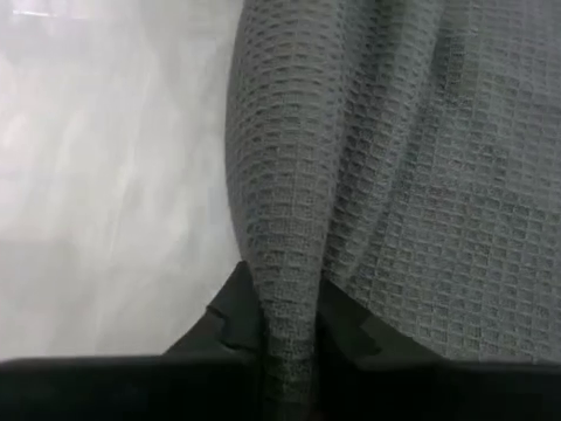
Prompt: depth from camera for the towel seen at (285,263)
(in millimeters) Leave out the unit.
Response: 86

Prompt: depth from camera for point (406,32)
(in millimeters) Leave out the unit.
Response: 126

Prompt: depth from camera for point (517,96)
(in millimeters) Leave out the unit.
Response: 136

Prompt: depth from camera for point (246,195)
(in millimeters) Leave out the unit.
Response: 94

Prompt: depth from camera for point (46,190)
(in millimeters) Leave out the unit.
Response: 115

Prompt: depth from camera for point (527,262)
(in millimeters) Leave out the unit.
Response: 123

